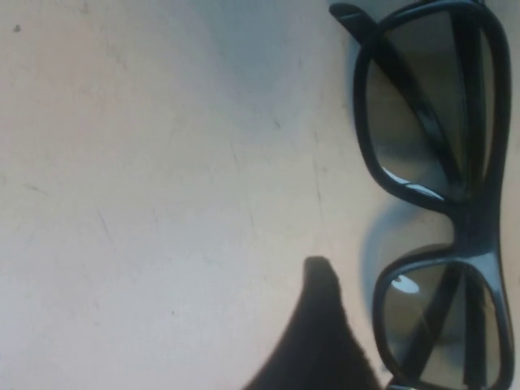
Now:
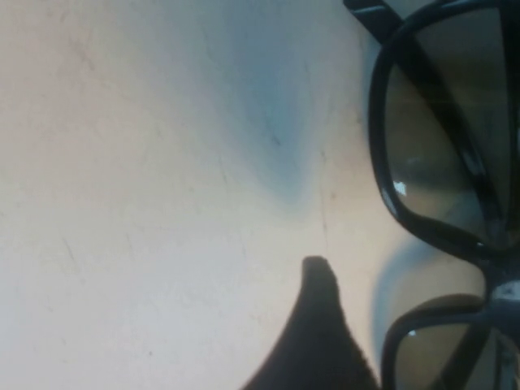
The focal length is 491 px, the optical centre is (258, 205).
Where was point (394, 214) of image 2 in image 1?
[378, 181]
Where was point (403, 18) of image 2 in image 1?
[377, 22]
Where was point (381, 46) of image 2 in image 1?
[360, 46]
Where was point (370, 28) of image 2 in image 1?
[351, 31]
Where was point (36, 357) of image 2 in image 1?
[72, 320]
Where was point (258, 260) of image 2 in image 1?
[264, 227]
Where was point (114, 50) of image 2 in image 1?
[144, 53]
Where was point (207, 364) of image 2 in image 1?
[221, 321]
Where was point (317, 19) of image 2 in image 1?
[308, 25]
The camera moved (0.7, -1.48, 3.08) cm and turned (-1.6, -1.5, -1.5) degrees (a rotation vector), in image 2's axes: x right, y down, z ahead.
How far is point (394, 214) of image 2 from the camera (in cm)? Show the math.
In image 1: (378, 181)
Lens distortion: small
With the camera's turn undone = (378, 181) rotated by (1.6, 1.5, 1.5) degrees = (393, 170)
Shift in y = 170 - 214 = -44 px
Pixels from centre = 170 - 205 = -35 px
Depth = (focal length * move down - pixels from centre * move ahead) / shift = (491 * (-1.48) - (-35) * 3.08) / (-44) = (-726.68 - (-107.8)) / (-44) = -618.88 / (-44) = 14.1 cm
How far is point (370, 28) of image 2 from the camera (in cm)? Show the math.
In image 1: (351, 31)
Lens distortion: small
With the camera's turn undone = (351, 31) rotated by (1.6, 1.5, 1.5) degrees = (370, 17)
Shift in y = 17 - 28 = -11 px
Pixels from centre = 17 - 205 = -188 px
Depth = (focal length * move down - pixels from centre * move ahead) / shift = (491 * (-1.48) - (-188) * 3.08) / (-11) = (-726.68 - (-579.04)) / (-11) = -147.64 / (-11) = 13.4 cm
